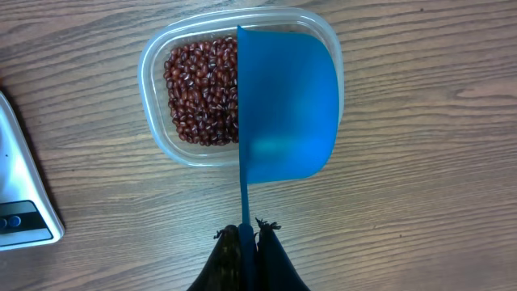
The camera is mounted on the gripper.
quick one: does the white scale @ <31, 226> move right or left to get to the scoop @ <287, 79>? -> Right
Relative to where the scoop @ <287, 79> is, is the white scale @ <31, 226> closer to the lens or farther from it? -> Farther
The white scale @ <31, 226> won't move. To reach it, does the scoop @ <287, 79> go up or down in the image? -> Down
